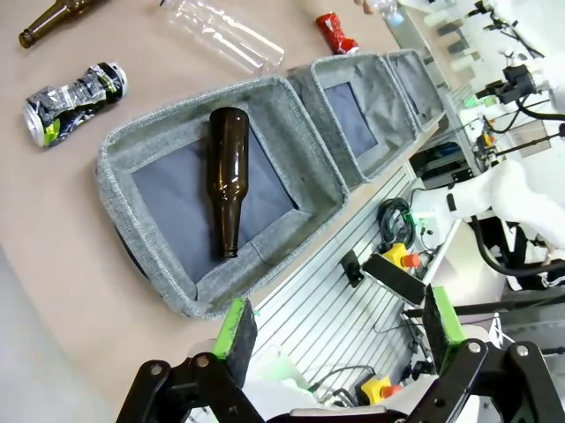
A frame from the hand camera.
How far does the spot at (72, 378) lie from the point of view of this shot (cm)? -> Around 26.8 centimeters.
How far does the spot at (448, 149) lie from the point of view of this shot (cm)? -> Around 223.2 centimeters.
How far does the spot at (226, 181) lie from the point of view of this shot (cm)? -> Around 39.4 centimeters.
